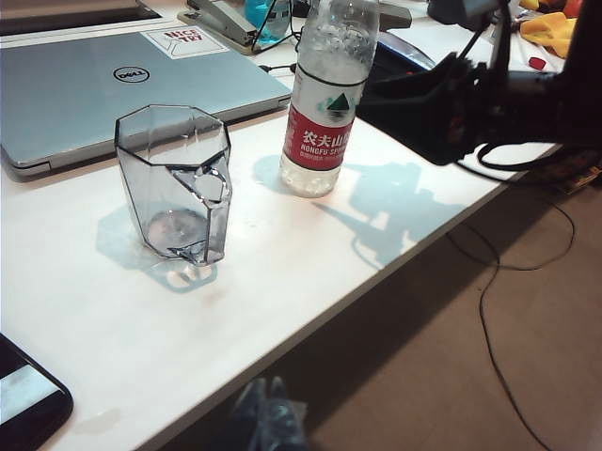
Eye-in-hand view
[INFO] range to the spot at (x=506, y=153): 58.1 centimeters
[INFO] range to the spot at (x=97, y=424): 25.6 centimeters
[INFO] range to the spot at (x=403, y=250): 41.3 centimeters
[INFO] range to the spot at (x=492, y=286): 148.9 centimeters
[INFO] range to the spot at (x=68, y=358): 28.1 centimeters
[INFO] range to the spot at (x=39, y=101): 43.9 centimeters
